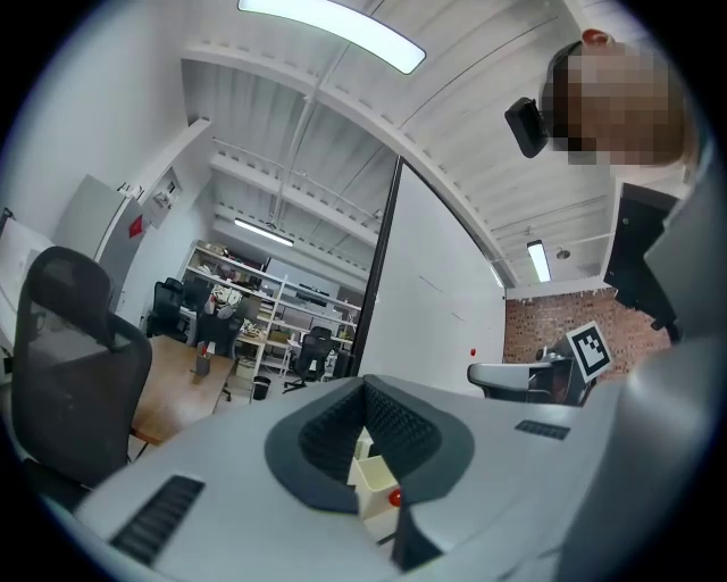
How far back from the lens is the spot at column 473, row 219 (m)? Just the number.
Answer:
2.1
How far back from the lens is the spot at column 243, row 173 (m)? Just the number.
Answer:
2.2
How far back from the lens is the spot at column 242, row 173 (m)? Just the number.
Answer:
2.2
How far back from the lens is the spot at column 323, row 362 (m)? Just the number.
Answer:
3.0
